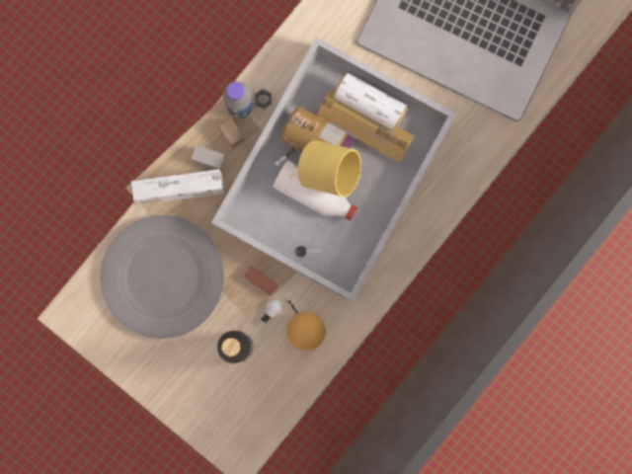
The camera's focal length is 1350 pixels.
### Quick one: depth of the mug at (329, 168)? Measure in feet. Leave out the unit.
8.0

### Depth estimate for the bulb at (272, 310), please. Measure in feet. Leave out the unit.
8.4

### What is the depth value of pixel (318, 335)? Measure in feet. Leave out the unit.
8.2

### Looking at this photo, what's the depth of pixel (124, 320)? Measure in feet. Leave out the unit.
8.4

